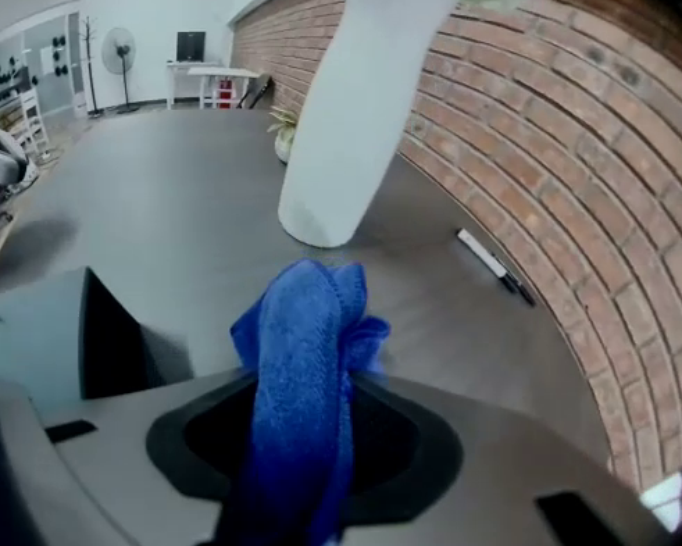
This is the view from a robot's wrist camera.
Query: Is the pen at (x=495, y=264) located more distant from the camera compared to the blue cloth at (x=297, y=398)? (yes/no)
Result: Yes.
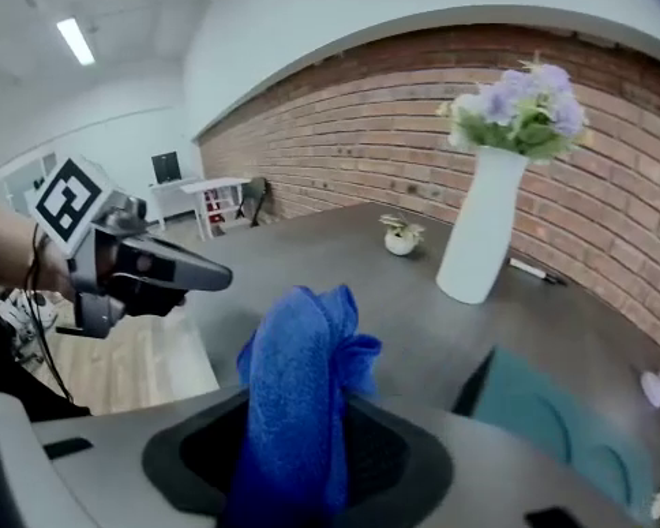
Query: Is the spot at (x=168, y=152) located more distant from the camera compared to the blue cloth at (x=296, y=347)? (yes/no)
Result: Yes.
